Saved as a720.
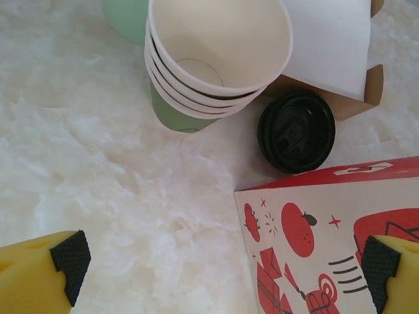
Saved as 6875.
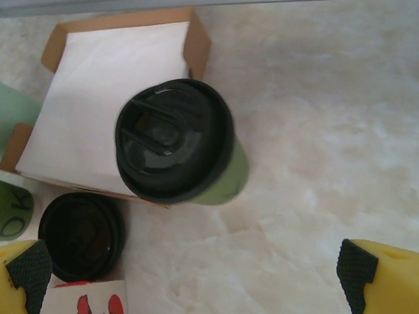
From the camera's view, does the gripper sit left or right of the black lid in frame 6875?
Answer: Right
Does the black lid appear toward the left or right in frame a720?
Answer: Right
